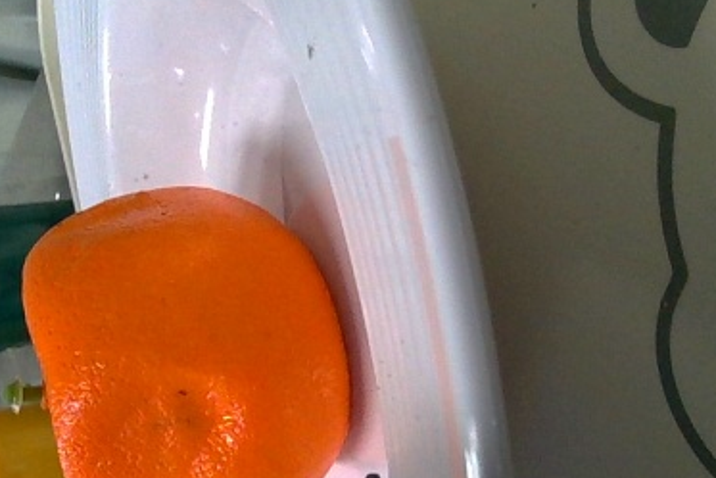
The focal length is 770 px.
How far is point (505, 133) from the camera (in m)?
0.12
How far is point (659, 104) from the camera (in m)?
0.10
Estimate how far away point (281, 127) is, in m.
0.16
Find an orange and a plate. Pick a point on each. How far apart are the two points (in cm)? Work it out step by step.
Orange: pixel (183, 323), depth ≈ 13.1 cm
Plate: pixel (242, 58), depth ≈ 16.1 cm
Offset across the image ≈ 5.6 cm
Depth offset = 16.1 - 13.1 = 3.0 cm
Total distance = √(offset across the image² + depth offset²) = √(5.6² + 3.0²) = 6.4 cm
